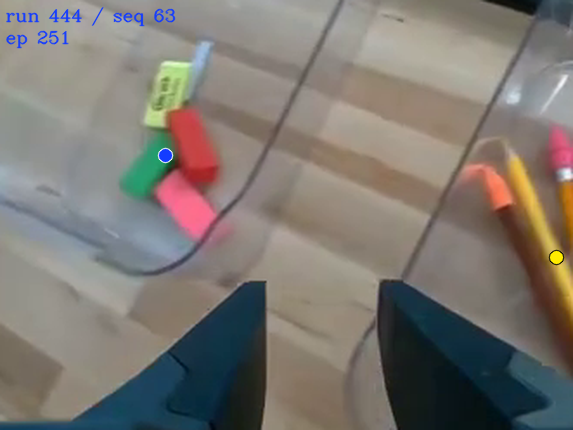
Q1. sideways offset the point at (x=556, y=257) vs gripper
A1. Right by 13.7 cm.

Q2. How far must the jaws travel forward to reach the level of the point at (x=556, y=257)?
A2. 17.3 cm.

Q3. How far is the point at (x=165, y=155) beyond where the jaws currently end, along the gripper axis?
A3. 25.3 cm.

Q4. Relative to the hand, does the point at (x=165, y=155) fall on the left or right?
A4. Left.

